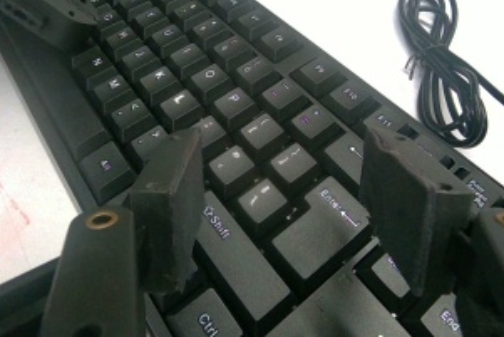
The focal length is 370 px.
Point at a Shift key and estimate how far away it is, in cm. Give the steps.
Pixel: (252, 289)
Edge pixels: (214, 280), (255, 247)
Size in pixels = √((255 − 214)² + (280 − 247)²) = 53 px
True size ≈ 1.7 cm
Depth = focal length × true size / size in pixels = 370 × 1.7 / 53 = 11.9 cm
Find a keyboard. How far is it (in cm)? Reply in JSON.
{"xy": [193, 59], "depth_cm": 17.3}
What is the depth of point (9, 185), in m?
0.160
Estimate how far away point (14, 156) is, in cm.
16.9
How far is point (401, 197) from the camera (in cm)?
7.9
